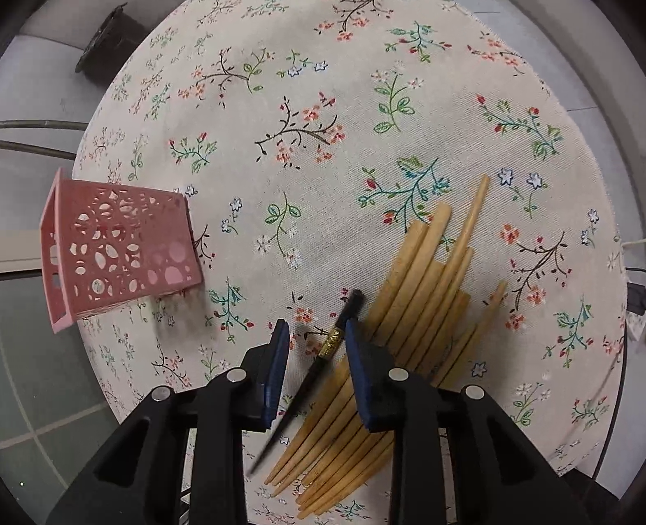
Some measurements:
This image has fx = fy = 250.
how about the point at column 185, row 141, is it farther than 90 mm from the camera yes
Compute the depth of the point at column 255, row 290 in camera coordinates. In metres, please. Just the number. 0.147
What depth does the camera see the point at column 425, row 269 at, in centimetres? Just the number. 11.5
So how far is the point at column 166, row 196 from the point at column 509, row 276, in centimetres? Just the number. 21.2
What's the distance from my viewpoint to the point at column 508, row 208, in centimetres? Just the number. 10.1
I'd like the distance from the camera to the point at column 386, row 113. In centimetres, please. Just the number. 11.6
